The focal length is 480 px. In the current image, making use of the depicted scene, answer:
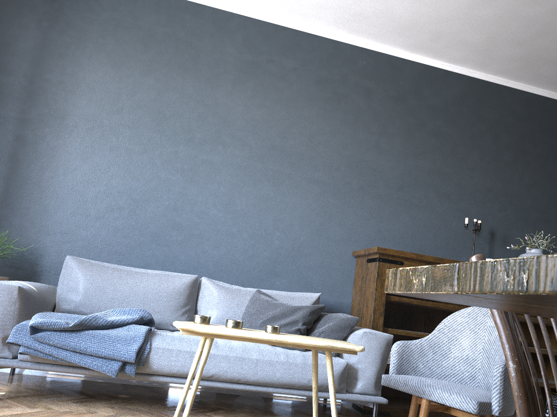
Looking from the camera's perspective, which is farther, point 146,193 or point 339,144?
point 339,144

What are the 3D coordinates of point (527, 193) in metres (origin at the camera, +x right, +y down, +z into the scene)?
(2.25, -0.21, 4.36)

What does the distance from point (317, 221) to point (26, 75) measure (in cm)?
240

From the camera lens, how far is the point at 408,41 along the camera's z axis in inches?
161

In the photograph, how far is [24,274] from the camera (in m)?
3.27

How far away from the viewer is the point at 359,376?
2824mm

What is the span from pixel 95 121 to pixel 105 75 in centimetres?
37

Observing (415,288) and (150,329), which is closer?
(415,288)

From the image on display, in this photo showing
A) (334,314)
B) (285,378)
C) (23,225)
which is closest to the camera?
(285,378)

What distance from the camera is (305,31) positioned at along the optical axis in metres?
4.06

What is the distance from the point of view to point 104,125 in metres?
3.55

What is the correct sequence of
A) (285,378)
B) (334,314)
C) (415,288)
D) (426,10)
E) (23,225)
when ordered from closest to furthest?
(415,288)
(285,378)
(334,314)
(23,225)
(426,10)

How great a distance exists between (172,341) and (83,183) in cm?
148

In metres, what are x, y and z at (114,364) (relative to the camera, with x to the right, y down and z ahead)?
(-0.81, 0.73, 2.39)

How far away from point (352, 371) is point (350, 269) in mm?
1110

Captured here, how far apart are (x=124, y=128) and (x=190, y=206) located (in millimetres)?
755

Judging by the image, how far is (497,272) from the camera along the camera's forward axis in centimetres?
41

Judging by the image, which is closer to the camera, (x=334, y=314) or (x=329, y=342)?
(x=329, y=342)

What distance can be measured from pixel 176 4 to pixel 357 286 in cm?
265

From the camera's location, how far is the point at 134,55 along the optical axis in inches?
145

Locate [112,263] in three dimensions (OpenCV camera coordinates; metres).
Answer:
(-1.17, 0.33, 3.42)

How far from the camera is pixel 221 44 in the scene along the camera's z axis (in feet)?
12.7

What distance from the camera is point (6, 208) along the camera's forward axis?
3308mm
